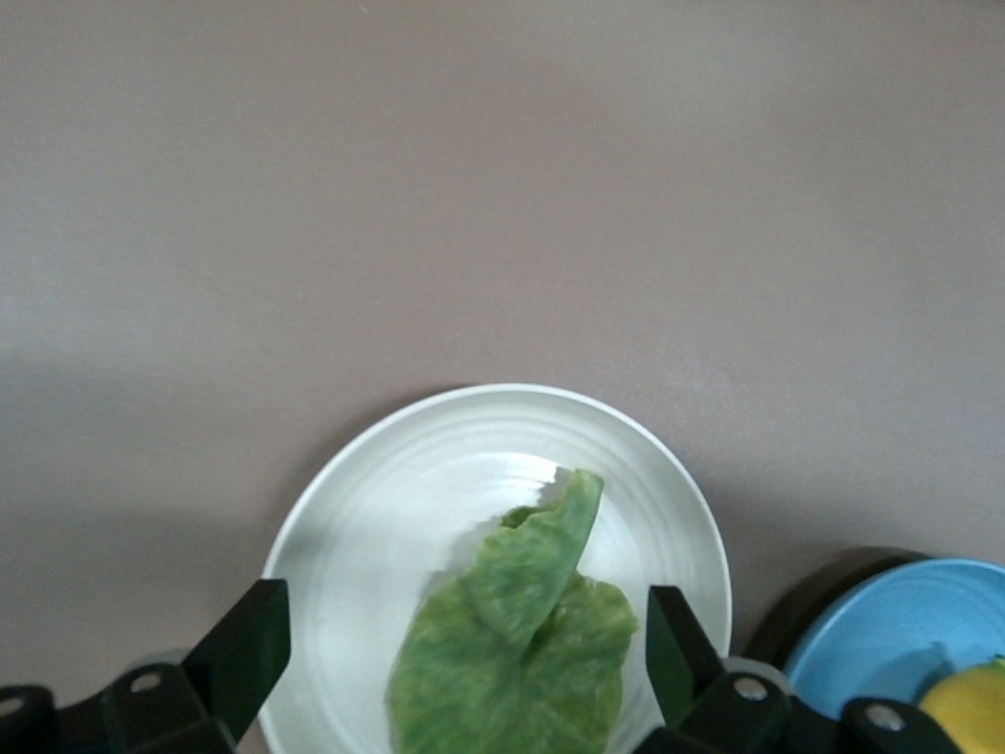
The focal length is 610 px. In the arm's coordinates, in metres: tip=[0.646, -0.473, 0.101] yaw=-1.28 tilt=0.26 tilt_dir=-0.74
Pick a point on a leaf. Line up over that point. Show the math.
Leaf: pixel (511, 658)
Where the gripper would land: (432, 540)
Offset right in the picture ≈ 0.031 m
Offset up in the picture ≈ -0.049 m
Picture right, in the arm's axes = (cos(yaw), sin(yaw)) = (cos(-1.28), sin(-1.28)) = (0.287, -0.958)
Picture up, in the arm's axes = (-sin(yaw), cos(yaw)) = (0.958, 0.287)
Move = offset right × picture right + offset up × picture up = 0.031 × (0.287, -0.958) + (-0.049) × (0.958, 0.287) = (-0.038, -0.044) m
New position = tip + move = (0.646, -0.473) + (-0.038, -0.044) = (0.608, -0.517) m
Length of the move = √((-0.038)² + (-0.044)²) = 0.058 m
Lined up before moving (within 0.02 m)? 0.058 ≥ 0.02, so no
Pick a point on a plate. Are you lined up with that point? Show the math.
Plate: pixel (399, 509)
Where the gripper would land: (432, 540)
Offset right in the picture ≈ -0.014 m
Offset up in the picture ≈ 0.013 m
Picture right, in the arm's axes = (cos(yaw), sin(yaw)) = (cos(-1.28), sin(-1.28)) = (0.287, -0.958)
Picture up, in the arm's axes = (-sin(yaw), cos(yaw)) = (0.958, 0.287)
Move = offset right × picture right + offset up × picture up = -0.014 × (0.287, -0.958) + 0.013 × (0.958, 0.287) = (0.008, 0.017) m
New position = tip + move = (0.646, -0.473) + (0.008, 0.017) = (0.654, -0.456) m
Length of the move = √(0.008² + 0.017²) = 0.019 m
Lined up (within 0.02 m)? 0.019 < 0.02, so yes
